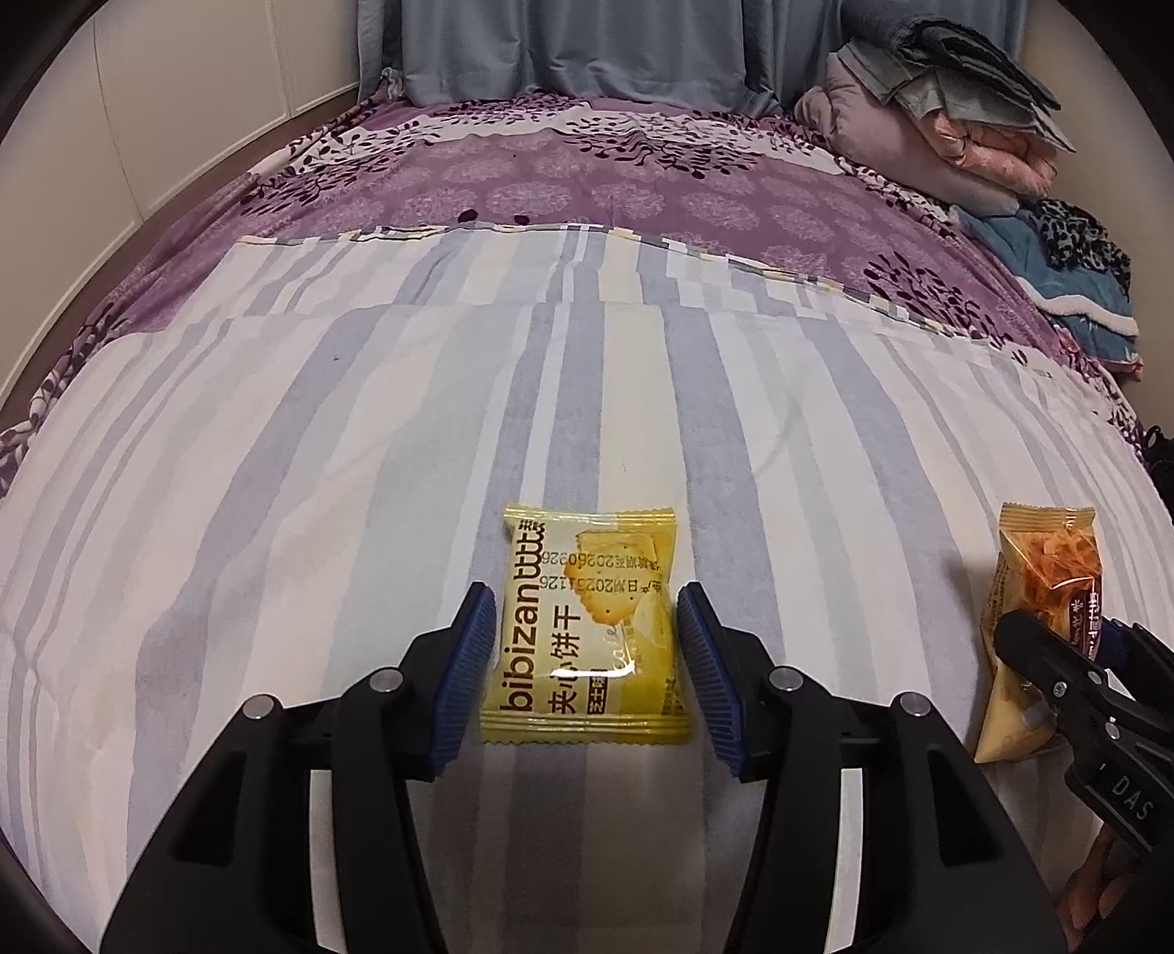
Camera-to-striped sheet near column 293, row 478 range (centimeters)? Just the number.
15.3
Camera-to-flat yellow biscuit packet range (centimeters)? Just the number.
10.9
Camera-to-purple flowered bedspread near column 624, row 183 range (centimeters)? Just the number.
46.7
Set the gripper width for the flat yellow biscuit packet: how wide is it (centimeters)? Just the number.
4.3
